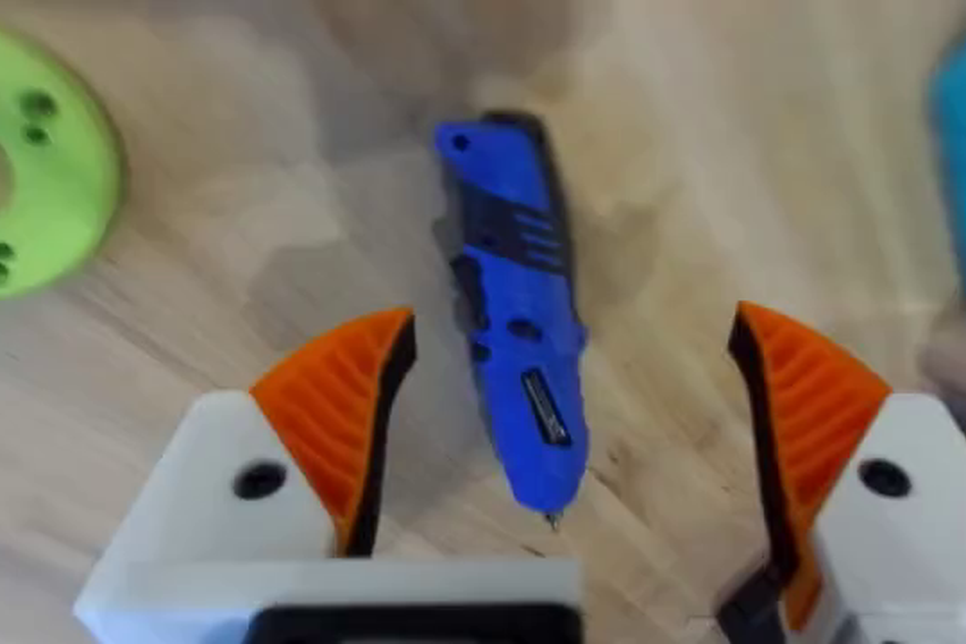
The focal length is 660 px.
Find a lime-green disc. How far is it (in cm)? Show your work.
Position in the image: (31, 170)
Edge pixels: (50, 56), (50, 283)
Apparent size = 283 - 56 = 227 px
Real size ≈ 7.6 cm
Depth = focal length × real size / apparent size = 660 × 7.6 / 227 = 22.1 cm
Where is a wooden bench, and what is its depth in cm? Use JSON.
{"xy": [728, 163], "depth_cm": 34.0}
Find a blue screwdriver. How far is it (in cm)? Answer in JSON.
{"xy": [516, 305], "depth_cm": 28.2}
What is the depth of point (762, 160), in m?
0.348
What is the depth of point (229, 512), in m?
0.115
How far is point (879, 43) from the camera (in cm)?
34.3
